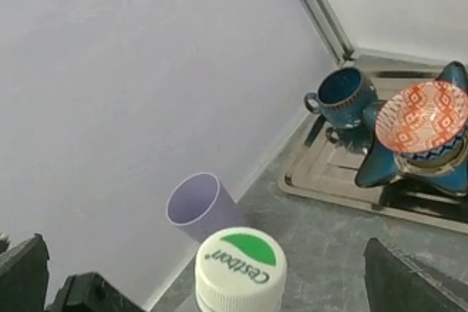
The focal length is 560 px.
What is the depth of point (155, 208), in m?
0.891
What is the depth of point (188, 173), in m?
0.906
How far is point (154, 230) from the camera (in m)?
0.901
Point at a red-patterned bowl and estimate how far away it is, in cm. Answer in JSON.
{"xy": [423, 121], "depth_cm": 73.1}
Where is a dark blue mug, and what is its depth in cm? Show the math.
Pixel: (344, 93)
Edge pixels: (325, 118), (366, 78)
Size in the image = √((366 - 325)² + (118 - 78)²) = 57 px
Real size ≈ 8.2 cm
Distance from the camera = focal length × real size / size in the image = 560 × 8.2 / 57 = 80.6 cm
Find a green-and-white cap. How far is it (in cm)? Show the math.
Pixel: (239, 265)
Edge pixels: (195, 277), (285, 277)
Size in the image = 285 - 195 = 90 px
Real size ≈ 3.1 cm
Distance from the camera = focal length × real size / size in the image = 560 × 3.1 / 90 = 19.3 cm
